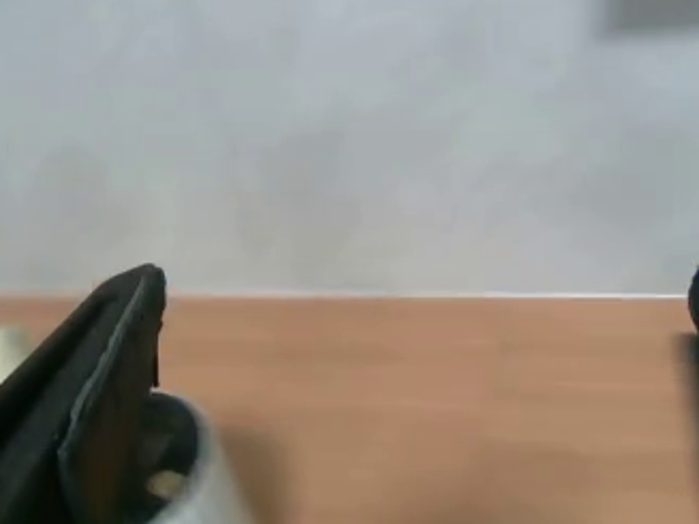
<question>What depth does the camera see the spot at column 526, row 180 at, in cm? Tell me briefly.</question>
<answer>The distance from the camera to the spot at column 526, row 180 is 72 cm.</answer>
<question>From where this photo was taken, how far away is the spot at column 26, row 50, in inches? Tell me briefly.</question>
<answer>From the viewpoint of this photo, the spot at column 26, row 50 is 31 in away.</answer>
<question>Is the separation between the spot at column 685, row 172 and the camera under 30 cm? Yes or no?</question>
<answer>no</answer>
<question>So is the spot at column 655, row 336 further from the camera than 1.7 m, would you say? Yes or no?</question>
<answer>no</answer>
